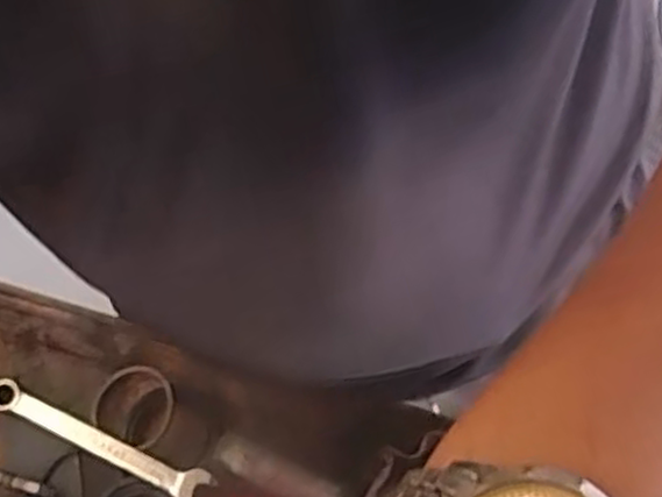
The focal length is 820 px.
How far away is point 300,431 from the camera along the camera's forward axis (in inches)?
21.83

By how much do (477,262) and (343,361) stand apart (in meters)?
0.08

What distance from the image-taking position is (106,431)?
561 millimetres

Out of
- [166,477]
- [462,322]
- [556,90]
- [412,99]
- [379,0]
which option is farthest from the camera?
[166,477]

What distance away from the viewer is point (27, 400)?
572mm

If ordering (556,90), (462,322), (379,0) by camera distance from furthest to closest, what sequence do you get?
(462,322)
(556,90)
(379,0)

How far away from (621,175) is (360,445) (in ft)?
0.79

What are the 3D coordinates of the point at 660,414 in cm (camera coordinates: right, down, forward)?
(6.4, 3.2, 15.7)

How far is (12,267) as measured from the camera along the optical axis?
55.3 cm

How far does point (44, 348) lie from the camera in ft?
1.93

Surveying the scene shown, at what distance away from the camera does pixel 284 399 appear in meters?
0.55

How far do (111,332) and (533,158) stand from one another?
0.35 m

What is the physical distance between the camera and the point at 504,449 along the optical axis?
0.534 ft

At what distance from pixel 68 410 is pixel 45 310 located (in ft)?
0.23

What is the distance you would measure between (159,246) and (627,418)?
0.677ft

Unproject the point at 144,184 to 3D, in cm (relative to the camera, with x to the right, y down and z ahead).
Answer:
(-6.7, -2.3, 30.0)

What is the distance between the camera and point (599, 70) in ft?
1.19

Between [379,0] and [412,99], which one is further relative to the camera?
[412,99]

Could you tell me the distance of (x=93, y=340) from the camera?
23.01 inches

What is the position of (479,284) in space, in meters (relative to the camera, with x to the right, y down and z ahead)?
(0.068, 0.016, 0.371)

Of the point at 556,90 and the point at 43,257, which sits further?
the point at 43,257

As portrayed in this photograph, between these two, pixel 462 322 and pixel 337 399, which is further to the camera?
pixel 337 399

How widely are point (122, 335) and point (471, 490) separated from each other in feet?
1.52
